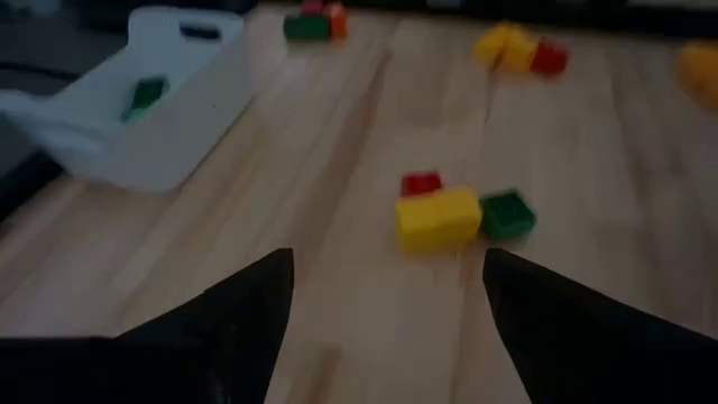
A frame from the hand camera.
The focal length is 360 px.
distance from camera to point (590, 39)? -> 19.8 inches
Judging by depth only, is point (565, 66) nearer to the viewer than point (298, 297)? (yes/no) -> No
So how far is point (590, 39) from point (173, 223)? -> 22.6 inches
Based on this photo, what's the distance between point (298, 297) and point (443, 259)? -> 4.4 inches
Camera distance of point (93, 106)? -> 14.3 inches
